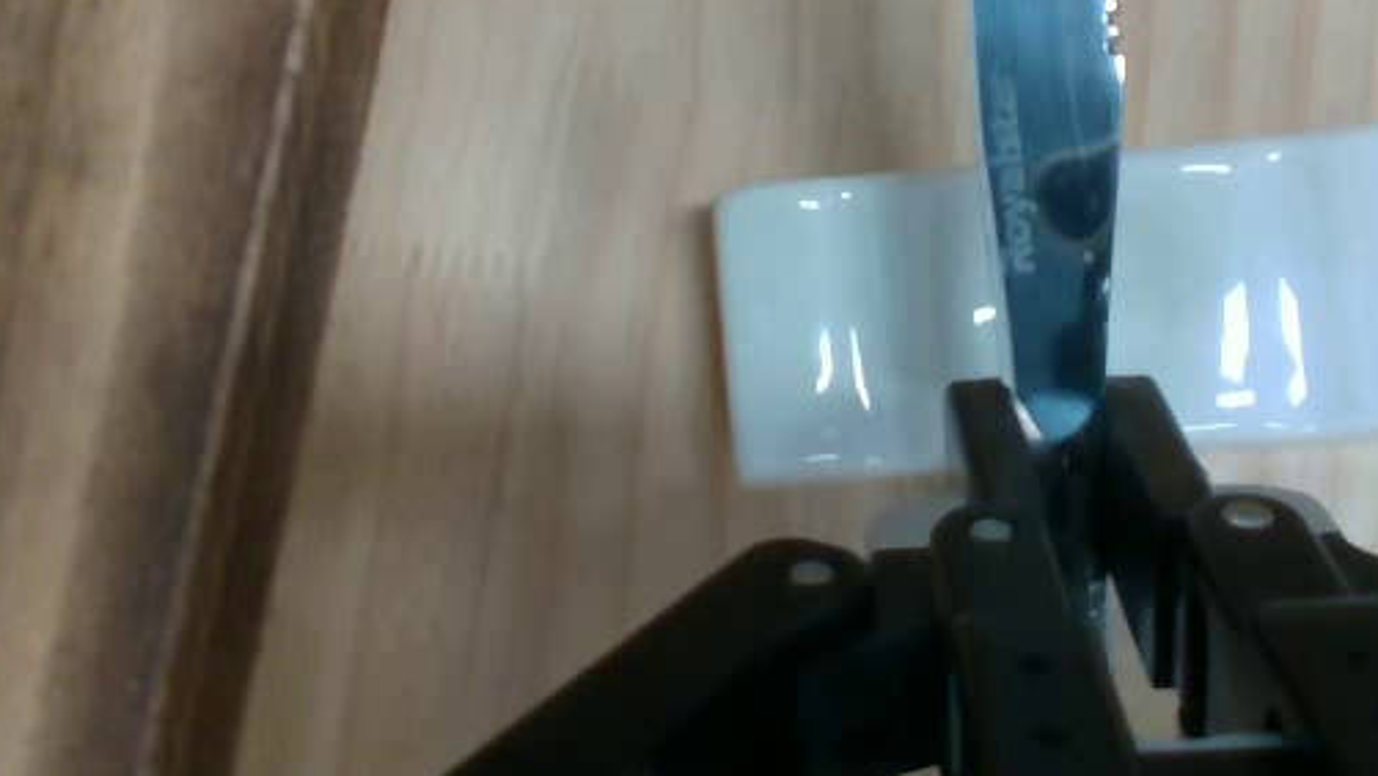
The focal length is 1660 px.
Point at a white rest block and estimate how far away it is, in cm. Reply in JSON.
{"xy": [837, 317], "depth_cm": 22.5}
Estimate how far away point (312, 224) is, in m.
0.157
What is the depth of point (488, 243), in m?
0.254
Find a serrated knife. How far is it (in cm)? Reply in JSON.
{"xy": [1041, 56], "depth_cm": 17.7}
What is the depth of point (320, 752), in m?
0.243
